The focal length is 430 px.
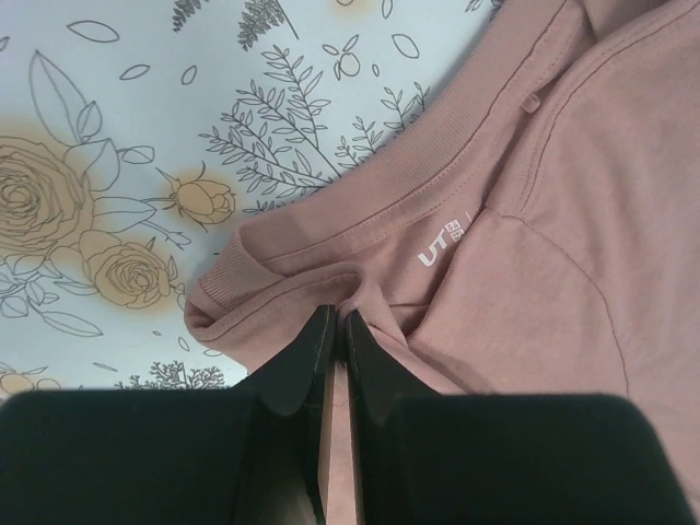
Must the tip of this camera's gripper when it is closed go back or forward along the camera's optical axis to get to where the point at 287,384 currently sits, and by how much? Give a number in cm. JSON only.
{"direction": "back", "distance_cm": 6.7}

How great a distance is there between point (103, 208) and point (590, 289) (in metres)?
0.201

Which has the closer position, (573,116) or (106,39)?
(106,39)

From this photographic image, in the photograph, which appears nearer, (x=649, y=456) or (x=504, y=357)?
(x=649, y=456)

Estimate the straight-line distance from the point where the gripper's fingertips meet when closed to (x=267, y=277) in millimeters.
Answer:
29

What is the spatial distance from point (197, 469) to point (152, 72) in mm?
126

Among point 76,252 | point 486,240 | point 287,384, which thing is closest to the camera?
point 287,384

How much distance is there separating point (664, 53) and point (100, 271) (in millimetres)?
215

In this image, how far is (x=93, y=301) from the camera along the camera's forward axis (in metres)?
0.155

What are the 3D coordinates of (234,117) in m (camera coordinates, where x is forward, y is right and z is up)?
(0.135, -0.034, 0.047)

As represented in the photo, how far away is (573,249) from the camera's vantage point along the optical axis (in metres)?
0.183

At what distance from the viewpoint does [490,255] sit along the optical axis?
0.173 metres

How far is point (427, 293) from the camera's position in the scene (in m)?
0.175

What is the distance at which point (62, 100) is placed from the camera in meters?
0.123

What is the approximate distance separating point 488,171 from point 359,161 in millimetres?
49

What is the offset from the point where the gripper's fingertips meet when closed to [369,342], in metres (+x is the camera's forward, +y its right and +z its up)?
(-0.041, 0.008, -0.001)

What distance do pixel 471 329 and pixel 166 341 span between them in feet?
0.418

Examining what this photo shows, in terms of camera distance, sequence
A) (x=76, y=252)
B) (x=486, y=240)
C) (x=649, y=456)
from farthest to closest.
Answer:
(x=486, y=240), (x=76, y=252), (x=649, y=456)

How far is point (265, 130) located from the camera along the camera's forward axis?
0.454 ft

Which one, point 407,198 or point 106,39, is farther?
point 407,198

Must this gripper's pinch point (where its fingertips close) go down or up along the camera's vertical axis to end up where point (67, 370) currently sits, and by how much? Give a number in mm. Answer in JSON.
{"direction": "down", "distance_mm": 22}

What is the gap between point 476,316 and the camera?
185mm

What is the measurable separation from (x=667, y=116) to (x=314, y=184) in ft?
0.459

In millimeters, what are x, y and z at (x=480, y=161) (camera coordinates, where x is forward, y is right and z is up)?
(153, 50, 38)

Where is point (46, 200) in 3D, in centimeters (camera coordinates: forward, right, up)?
(13.5, -9.4, 2.1)

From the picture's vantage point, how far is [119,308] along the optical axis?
0.158 metres

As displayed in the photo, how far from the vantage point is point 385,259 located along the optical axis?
0.547 ft
